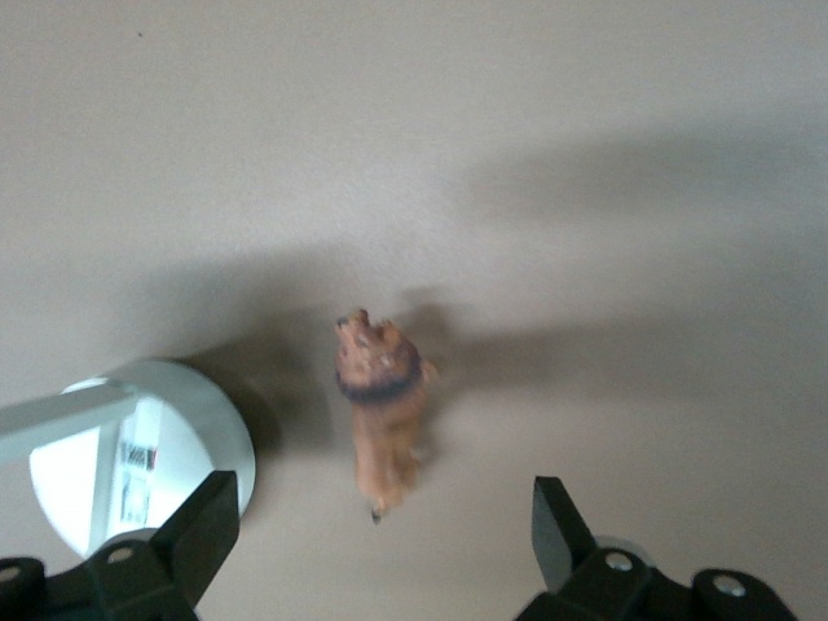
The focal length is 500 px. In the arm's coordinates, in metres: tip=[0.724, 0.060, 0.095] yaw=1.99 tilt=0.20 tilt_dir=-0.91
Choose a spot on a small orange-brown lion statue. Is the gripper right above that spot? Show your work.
Small orange-brown lion statue: at (379, 413)
Going straight down, the gripper lands at: (437, 407)
Offset right in the image ≈ -0.012 m
Offset up in the image ≈ 0.019 m
Image right, in the arm's axes = (cos(yaw), sin(yaw)) = (cos(1.99), sin(1.99)) = (-0.407, 0.913)
Image up, in the arm's axes = (-sin(yaw), cos(yaw)) = (-0.913, -0.407)
Move = offset right × image right + offset up × image up = -0.012 × (-0.407, 0.913) + 0.019 × (-0.913, -0.407) = (-0.012, -0.019) m
Goal = tip + move = (0.724, 0.060) + (-0.012, -0.019) = (0.712, 0.041) m
Length of the move = √((-0.012)² + (-0.019)²) = 0.022 m
Lined up (within 0.02 m)? 0.022 ≥ 0.02, so no
